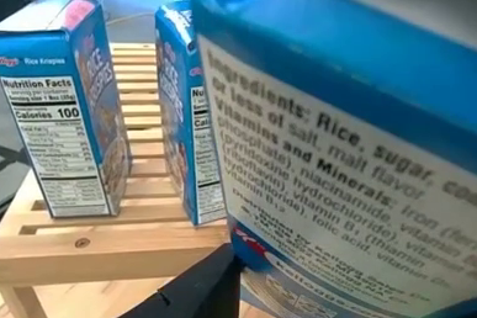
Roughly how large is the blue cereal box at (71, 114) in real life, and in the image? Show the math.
Real size ≈ 13.1 cm
Edge pixels: (36, 2), (104, 214)
Size in the image = √((104 − 36)² + (214 − 2)²) = 223 px
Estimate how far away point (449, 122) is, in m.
0.04
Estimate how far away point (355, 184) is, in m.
0.06
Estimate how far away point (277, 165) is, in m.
0.06
